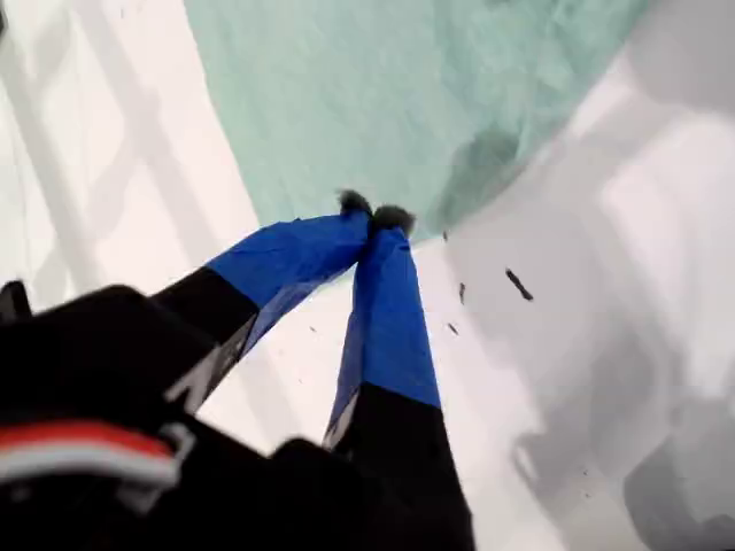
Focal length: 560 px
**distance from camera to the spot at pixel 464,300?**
approx. 24.2 cm

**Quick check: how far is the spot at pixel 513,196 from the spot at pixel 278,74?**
approx. 16.6 cm

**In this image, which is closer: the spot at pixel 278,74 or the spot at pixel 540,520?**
the spot at pixel 540,520

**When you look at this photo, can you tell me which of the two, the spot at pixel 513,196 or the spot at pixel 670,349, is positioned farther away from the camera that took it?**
the spot at pixel 513,196

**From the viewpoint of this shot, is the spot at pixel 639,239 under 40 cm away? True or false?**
true

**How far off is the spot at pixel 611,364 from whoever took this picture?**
approx. 20.2 cm

